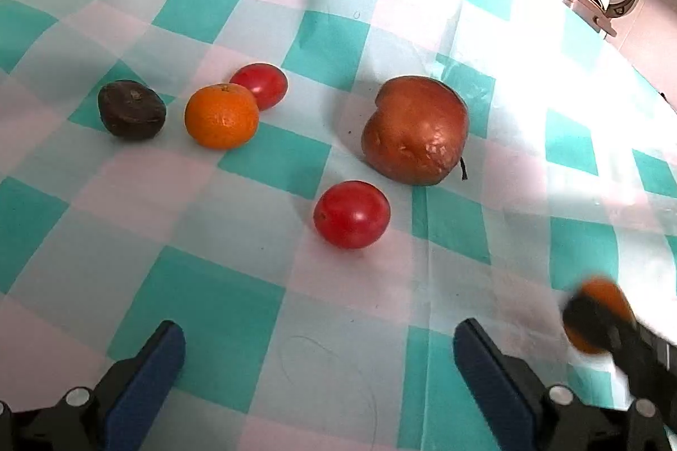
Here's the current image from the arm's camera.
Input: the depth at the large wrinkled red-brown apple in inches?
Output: 7.1 in.
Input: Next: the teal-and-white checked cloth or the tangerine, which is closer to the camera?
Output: The teal-and-white checked cloth.
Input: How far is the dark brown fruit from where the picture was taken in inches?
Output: 6.3 in.
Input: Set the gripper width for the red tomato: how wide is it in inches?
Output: 1.3 in.
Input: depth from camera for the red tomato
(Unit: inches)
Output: 5.8 in.
